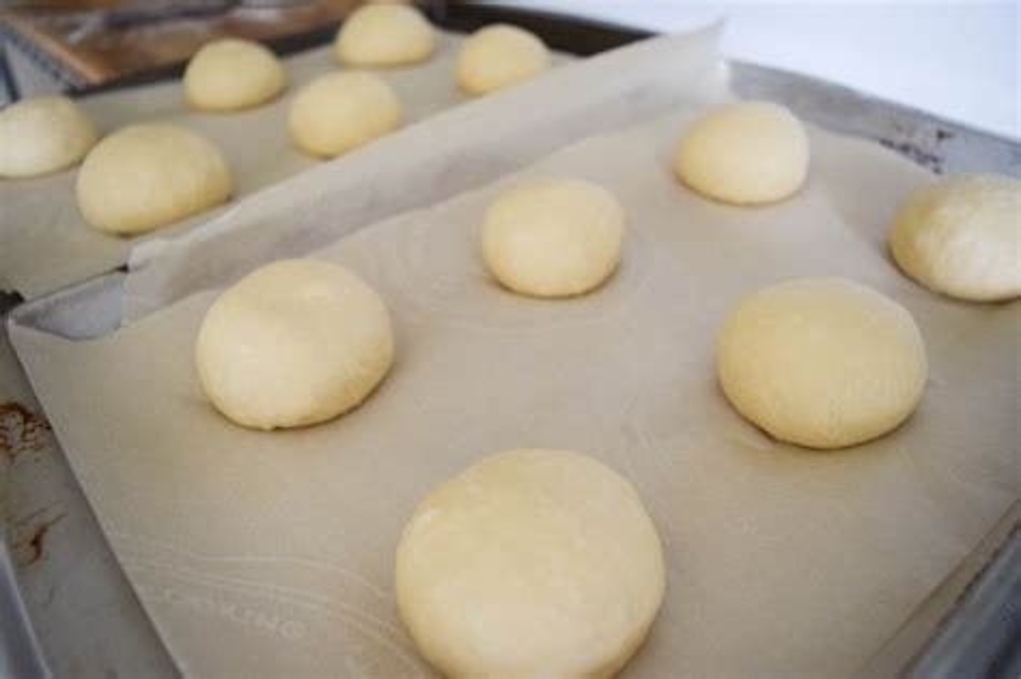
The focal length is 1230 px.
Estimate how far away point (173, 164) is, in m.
0.593
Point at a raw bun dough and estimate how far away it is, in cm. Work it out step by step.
Location: (821, 363)
Edge pixels: (718, 350), (925, 373)
Size in pixels = √((925 − 718)² + (373 − 350)²) = 208 px
Physical size ≈ 7.5 cm
Depth = focal length × physical size ÷ size in pixels = 1230 × 7.5 ÷ 208 = 44.4 cm
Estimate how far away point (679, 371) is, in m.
0.479
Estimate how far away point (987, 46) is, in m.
0.608
